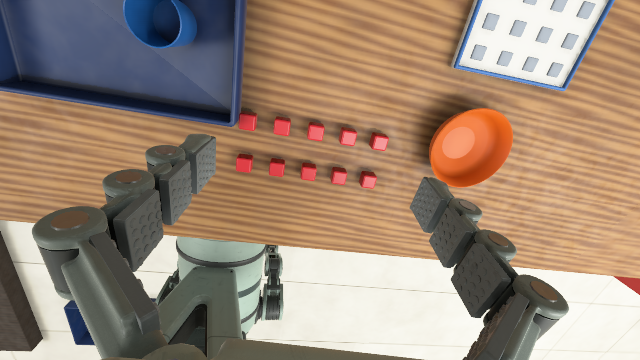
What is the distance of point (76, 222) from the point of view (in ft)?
0.230

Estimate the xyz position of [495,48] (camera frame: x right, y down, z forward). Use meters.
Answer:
(0.292, -0.219, 0.438)

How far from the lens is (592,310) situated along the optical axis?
6.988 ft

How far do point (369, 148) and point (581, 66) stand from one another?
40.3 cm

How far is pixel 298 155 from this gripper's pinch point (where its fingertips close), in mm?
360

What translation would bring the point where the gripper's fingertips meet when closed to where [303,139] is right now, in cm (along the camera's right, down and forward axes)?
(-3.1, -7.3, 34.2)

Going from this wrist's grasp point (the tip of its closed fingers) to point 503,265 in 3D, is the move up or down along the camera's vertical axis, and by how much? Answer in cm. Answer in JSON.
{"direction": "down", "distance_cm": 3.4}

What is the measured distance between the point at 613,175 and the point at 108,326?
0.875m

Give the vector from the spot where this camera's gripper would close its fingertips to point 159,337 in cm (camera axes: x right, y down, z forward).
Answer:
(-3.5, 3.8, -9.2)

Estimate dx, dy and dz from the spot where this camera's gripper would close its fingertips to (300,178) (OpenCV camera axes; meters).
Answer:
(-0.039, 0.000, 0.377)

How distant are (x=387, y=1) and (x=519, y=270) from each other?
2154 mm

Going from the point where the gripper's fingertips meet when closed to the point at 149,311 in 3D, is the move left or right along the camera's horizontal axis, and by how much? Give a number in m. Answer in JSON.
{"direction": "left", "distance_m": 0.036}

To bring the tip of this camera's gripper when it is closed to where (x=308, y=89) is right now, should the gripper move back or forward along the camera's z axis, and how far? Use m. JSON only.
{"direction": "forward", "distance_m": 0.304}

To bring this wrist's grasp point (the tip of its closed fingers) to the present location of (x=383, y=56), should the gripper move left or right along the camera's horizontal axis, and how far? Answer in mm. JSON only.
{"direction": "right", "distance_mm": 106}

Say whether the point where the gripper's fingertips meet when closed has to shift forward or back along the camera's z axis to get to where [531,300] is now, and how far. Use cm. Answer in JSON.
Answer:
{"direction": "back", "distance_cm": 6.7}

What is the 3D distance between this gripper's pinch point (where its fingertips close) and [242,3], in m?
0.335

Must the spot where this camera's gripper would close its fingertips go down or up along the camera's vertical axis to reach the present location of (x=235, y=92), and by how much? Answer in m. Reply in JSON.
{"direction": "up", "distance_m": 0.130}

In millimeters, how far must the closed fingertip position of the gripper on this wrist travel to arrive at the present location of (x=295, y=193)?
395

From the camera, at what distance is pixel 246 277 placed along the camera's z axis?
79.8 cm

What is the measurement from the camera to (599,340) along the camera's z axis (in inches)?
91.77
